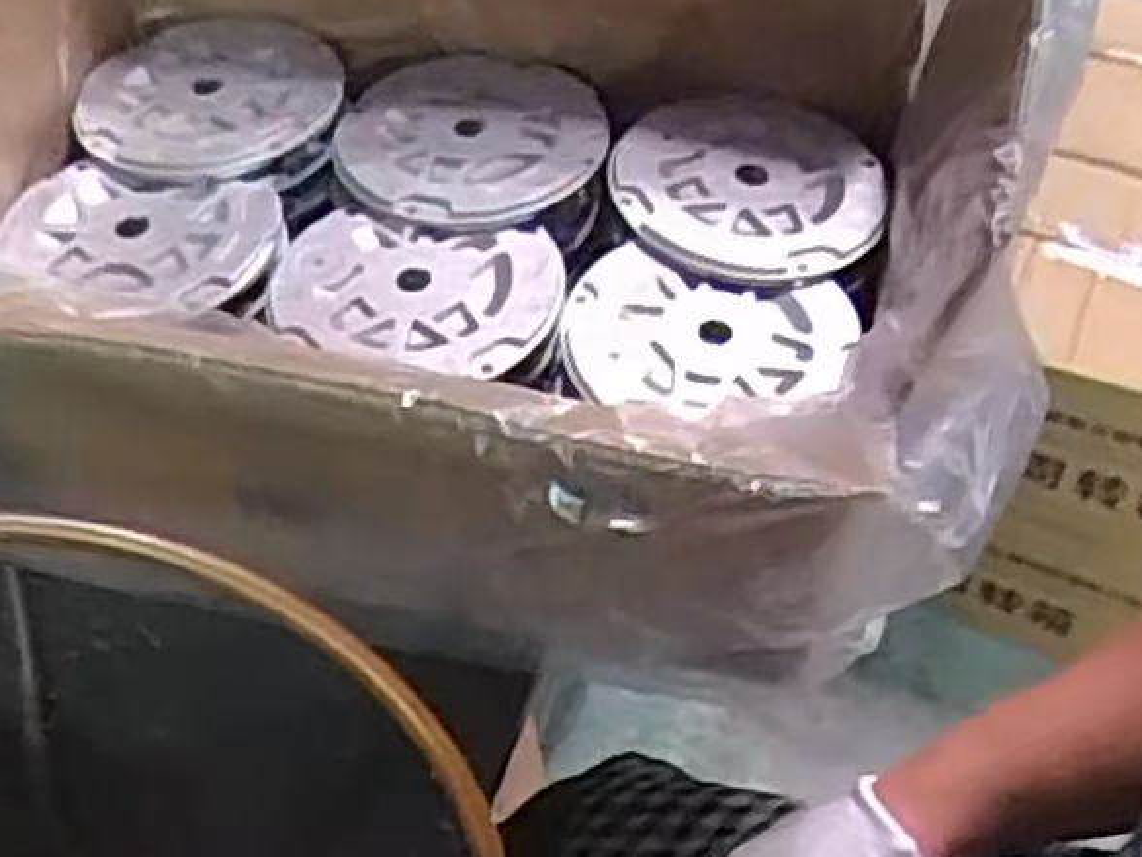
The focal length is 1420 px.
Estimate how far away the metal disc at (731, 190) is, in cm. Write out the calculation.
Edge pixels: (607, 190), (888, 190)
True size: about 13.9 cm
Size in the image = 888 - 607 = 281 px
Depth = focal length * true size / size in the image = 1420 * 13.9 / 281 = 70.2 cm
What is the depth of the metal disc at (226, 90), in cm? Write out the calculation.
Edge pixels: (75, 100), (343, 100)
True size: about 14.1 cm
Size in the image = 343 - 75 = 268 px
Depth = focal length * true size / size in the image = 1420 * 14.1 / 268 = 74.7 cm
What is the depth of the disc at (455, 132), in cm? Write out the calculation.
Edge pixels: (332, 142), (610, 142)
True size: about 14.3 cm
Size in the image = 610 - 332 = 278 px
Depth = focal length * true size / size in the image = 1420 * 14.3 / 278 = 73.0 cm
